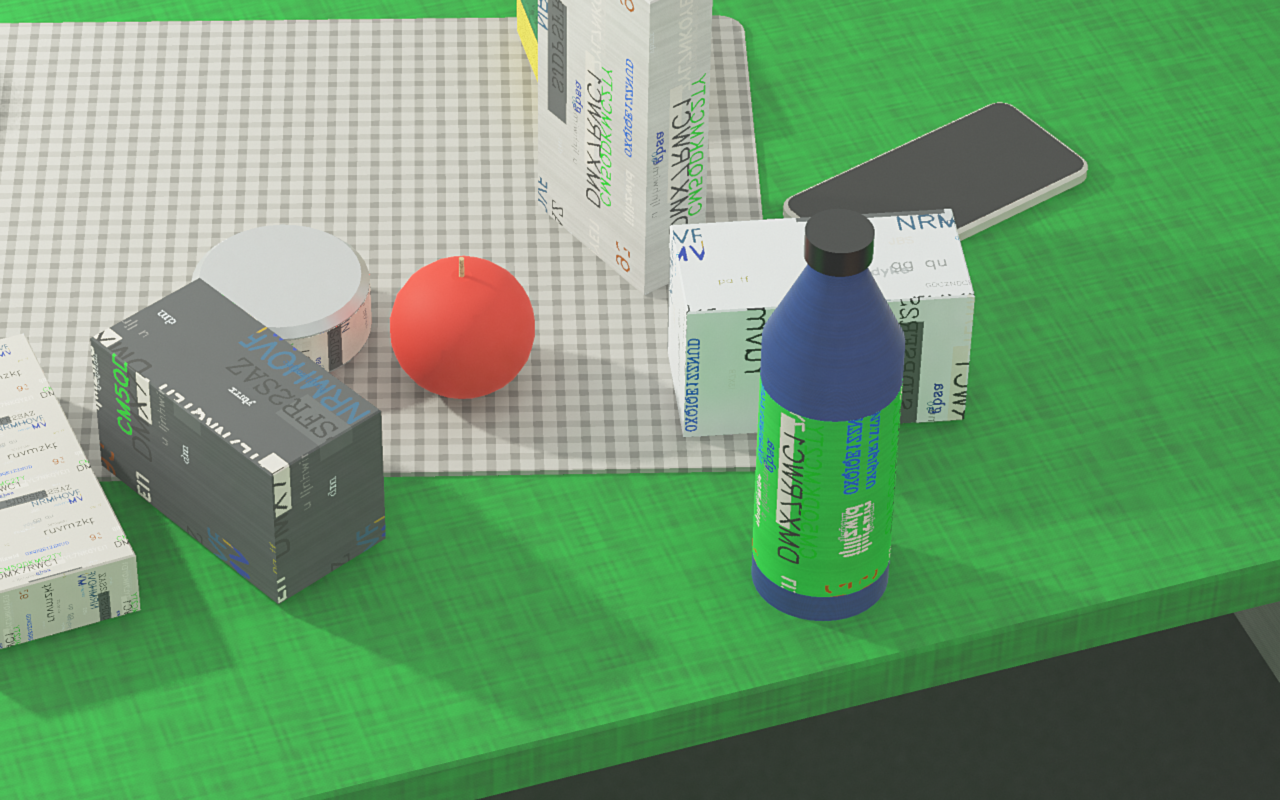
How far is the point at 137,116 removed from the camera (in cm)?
219.8

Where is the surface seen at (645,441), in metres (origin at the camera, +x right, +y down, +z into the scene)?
(0.003, 0.019, 2.016)

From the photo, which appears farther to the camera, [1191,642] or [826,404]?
[1191,642]

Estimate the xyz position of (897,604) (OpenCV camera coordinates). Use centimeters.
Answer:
(11.6, 9.2, 193.9)

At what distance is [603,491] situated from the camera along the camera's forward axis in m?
1.993

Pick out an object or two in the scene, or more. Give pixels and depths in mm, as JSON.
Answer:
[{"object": "box", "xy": [239, 439], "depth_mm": 1894}, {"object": "can", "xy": [296, 288], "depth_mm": 2042}]

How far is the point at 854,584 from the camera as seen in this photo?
6.299ft

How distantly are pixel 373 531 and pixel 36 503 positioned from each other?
0.152 metres

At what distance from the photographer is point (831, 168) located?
2.179 meters

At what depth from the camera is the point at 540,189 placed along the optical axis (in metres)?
2.138

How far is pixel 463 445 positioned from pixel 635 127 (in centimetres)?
17.2

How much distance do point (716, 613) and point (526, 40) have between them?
1.388ft

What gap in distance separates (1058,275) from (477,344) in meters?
0.309

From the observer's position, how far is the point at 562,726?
1.878 m

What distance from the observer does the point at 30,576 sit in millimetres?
1891

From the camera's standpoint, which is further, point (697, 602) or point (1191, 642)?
point (1191, 642)

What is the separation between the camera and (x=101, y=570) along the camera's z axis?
6.232ft

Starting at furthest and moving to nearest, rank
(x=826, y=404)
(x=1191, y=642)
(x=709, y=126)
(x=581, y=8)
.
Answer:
(x=1191, y=642), (x=709, y=126), (x=581, y=8), (x=826, y=404)
